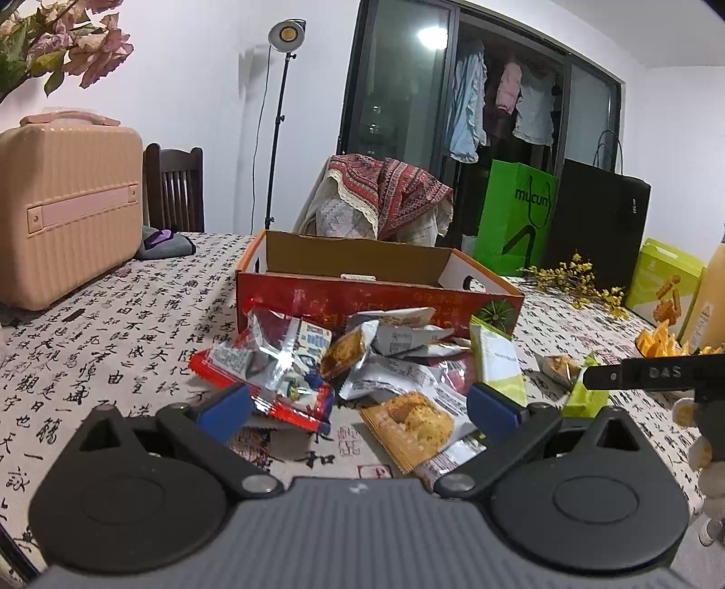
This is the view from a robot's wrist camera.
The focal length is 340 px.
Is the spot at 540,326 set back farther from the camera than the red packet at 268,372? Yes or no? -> Yes
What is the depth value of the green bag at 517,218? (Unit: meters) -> About 0.706 meters
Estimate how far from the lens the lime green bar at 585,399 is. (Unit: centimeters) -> About 23.7 centimeters
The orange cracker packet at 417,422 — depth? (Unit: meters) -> About 0.222 meters
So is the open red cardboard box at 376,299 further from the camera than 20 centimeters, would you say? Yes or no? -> Yes
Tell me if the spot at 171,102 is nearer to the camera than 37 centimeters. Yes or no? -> No
